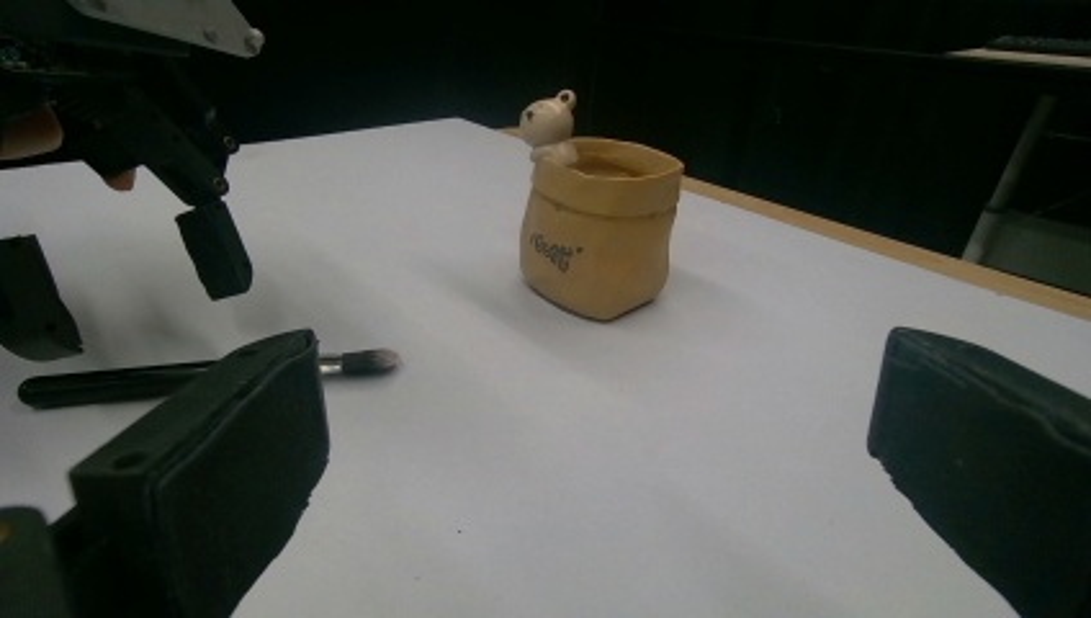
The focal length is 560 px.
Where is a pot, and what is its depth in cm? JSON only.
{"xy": [600, 233], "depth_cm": 27.3}
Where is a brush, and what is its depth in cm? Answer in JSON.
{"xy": [119, 384], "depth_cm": 22.4}
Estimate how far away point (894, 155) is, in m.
1.522
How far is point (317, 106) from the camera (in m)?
0.897
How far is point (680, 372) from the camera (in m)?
0.264
